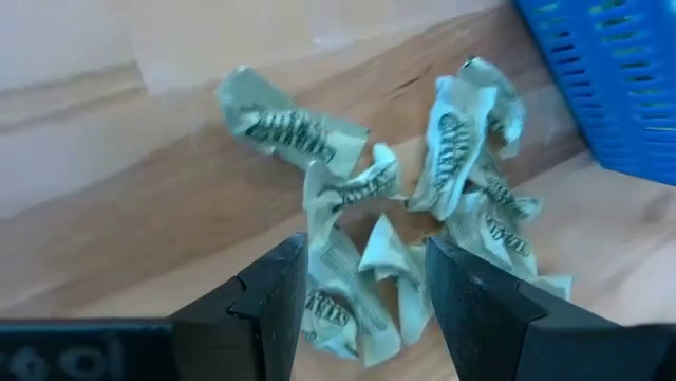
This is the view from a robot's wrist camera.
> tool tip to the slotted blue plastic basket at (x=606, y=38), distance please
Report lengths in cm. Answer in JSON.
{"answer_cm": 13.0}
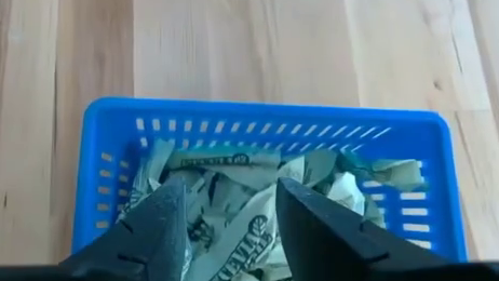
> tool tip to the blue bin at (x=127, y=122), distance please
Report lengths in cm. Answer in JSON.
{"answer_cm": 6.7}
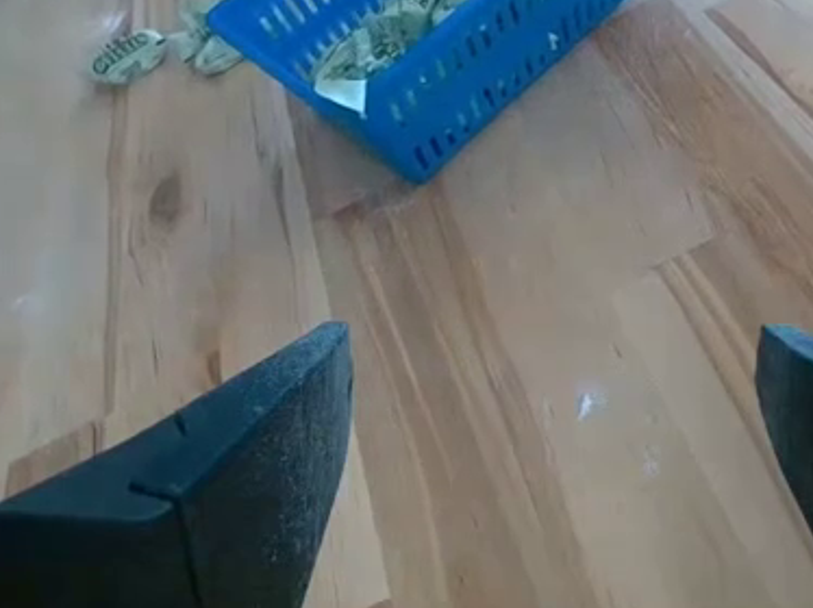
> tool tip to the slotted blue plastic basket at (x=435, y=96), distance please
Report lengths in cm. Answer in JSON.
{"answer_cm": 16.5}
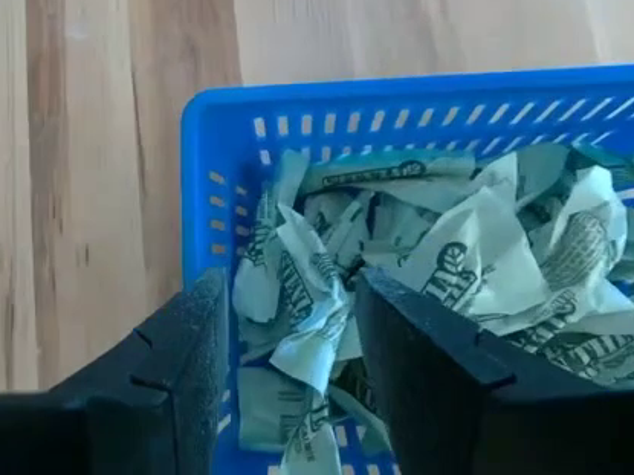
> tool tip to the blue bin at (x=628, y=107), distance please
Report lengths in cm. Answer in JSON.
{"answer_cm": 11.3}
